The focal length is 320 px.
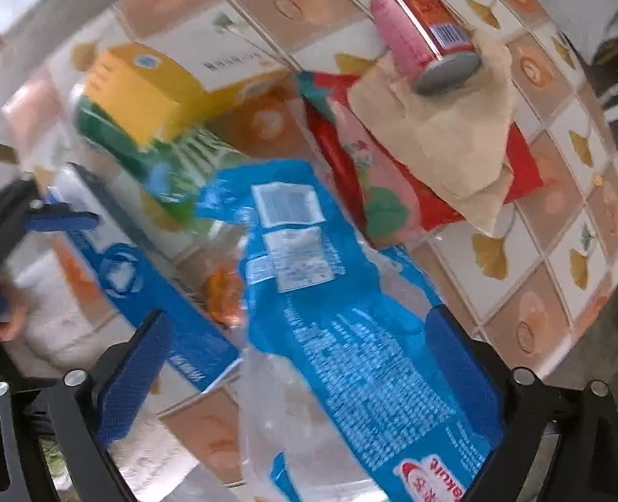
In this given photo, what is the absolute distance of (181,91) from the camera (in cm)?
14.9

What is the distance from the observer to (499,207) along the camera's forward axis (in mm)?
249

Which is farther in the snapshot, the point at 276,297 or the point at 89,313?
the point at 89,313

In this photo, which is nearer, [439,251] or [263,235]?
[263,235]

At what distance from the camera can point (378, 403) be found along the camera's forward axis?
0.380 feet

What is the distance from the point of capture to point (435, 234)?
0.830ft

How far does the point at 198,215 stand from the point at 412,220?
0.138 metres

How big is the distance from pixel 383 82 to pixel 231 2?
0.570 ft

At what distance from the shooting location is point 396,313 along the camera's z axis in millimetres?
141

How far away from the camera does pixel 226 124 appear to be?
24.2 cm

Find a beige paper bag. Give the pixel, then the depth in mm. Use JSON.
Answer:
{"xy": [454, 127], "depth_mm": 233}

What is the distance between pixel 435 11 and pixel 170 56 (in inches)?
8.02

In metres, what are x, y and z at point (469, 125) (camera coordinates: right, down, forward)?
(0.138, -0.103, 0.230)

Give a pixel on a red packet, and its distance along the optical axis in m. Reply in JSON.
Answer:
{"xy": [381, 173], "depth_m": 0.201}

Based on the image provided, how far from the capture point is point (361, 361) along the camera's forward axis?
0.414ft

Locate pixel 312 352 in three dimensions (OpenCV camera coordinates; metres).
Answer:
(0.002, 0.042, 0.129)

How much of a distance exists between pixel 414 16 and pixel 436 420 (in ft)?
0.863

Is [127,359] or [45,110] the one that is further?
[45,110]

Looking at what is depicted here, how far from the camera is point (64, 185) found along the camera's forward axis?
0.198 metres

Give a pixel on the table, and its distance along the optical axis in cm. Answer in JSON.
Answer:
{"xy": [557, 245], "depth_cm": 26.0}
